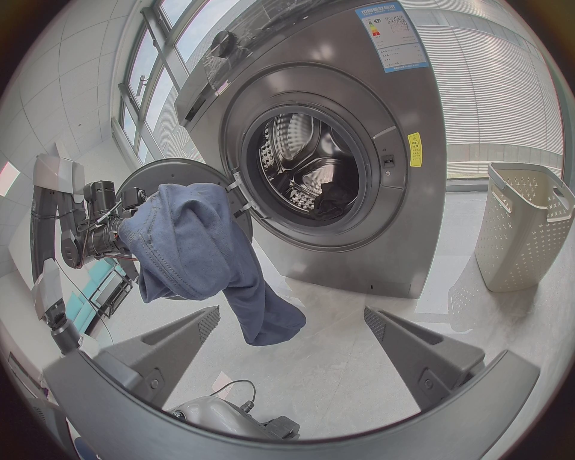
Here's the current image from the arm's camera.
Report the depth difference of the surface at (171, 142) with respect to the surface at (318, 337).
Answer:
It's 1091 millimeters deeper.
From the viewpoint of this shot, is the surface at (329, 146) under 700 millimeters away?
Answer:
Yes.
How far does the surface at (426, 273) lie from the point of view of this shot?
Answer:
It's roughly 312 millimeters from the lens.
What's the length of the vector from the surface at (171, 142) to the surface at (318, 337)?
Answer:
About 2461 millimeters.
